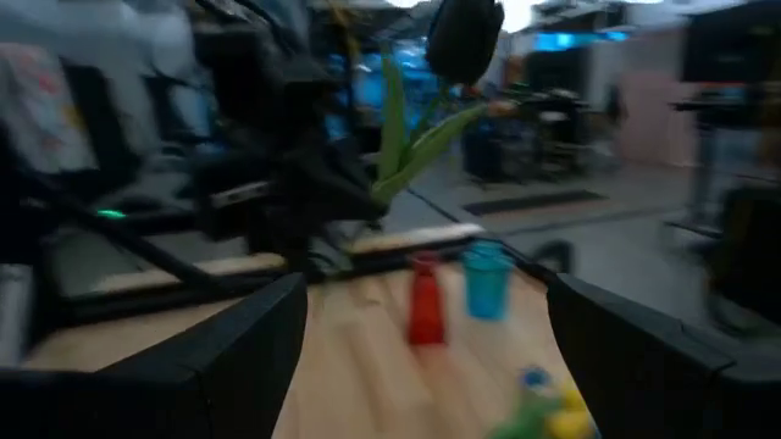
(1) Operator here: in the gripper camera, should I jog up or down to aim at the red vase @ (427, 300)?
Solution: Looks like down.
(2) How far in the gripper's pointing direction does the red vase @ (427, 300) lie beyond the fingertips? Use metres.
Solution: Roughly 0.313 m.
